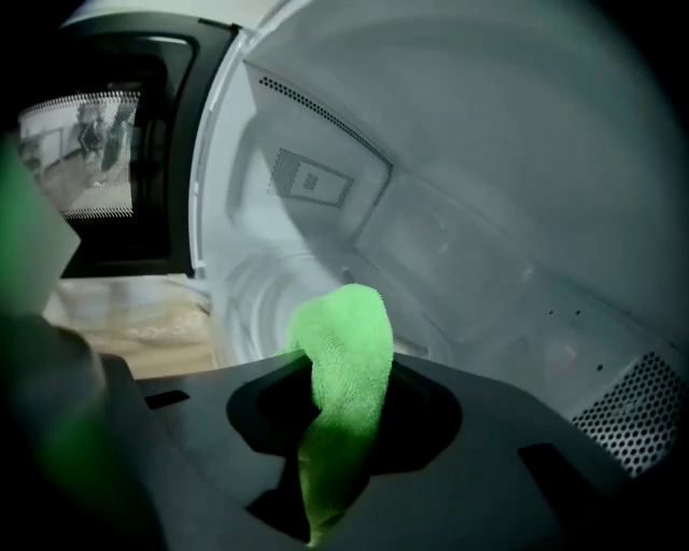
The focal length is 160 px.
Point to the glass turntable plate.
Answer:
(253, 301)

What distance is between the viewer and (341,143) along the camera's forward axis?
0.167m

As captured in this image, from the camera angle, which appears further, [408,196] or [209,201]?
[408,196]

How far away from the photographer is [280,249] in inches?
8.36

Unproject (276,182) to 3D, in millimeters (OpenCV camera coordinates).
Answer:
(-80, -102, 166)

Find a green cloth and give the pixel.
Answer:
(348, 366)

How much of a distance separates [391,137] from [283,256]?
20.8 cm

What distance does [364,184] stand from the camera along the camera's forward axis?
0.252 metres

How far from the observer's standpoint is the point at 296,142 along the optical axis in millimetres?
142

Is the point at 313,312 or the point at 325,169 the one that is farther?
the point at 325,169

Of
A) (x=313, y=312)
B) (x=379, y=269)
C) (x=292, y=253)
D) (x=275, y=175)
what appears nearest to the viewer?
(x=313, y=312)

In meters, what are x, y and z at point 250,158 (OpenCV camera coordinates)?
(-0.092, -0.109, 0.126)

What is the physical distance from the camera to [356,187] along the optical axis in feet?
0.830

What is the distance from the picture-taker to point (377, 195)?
0.276 meters

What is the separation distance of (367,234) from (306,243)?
0.456ft

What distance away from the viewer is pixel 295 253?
225 millimetres

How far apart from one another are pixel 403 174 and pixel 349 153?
11.1cm

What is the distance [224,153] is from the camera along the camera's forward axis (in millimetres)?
105
